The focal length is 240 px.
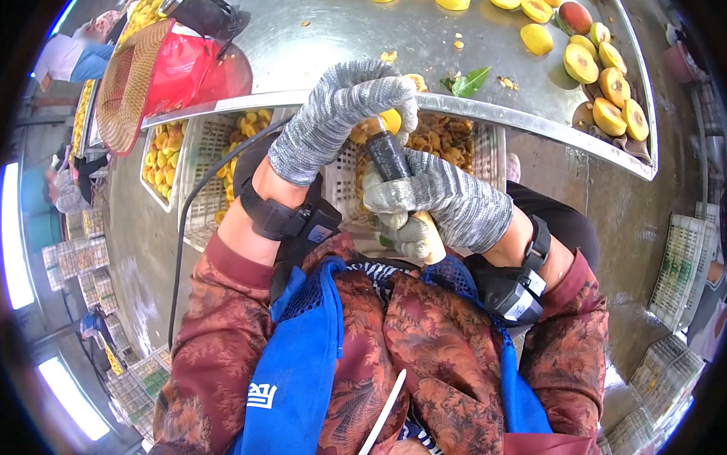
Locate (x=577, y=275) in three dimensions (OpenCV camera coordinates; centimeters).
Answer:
(20.9, 5.0, 16.4)

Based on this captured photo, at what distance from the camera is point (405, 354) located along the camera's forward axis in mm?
188

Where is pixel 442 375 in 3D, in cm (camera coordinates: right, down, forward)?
(6.3, 12.1, 16.3)

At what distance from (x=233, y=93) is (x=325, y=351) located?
45.0 cm

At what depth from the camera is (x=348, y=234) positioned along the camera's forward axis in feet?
1.306

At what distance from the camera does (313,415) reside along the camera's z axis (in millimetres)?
107

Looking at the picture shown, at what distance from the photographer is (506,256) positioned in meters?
0.194

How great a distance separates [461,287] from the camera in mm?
308

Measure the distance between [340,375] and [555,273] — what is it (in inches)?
8.19

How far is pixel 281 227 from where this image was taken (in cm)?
21.1

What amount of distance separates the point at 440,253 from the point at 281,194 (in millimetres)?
142

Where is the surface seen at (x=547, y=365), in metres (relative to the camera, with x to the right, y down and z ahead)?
(0.172, 0.133, 0.149)

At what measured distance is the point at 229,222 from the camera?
20.2 cm

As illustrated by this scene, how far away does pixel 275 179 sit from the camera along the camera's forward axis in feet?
0.610

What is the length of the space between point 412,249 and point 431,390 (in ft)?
0.355

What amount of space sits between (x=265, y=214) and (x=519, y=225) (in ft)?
0.726

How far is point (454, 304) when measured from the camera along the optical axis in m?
0.224
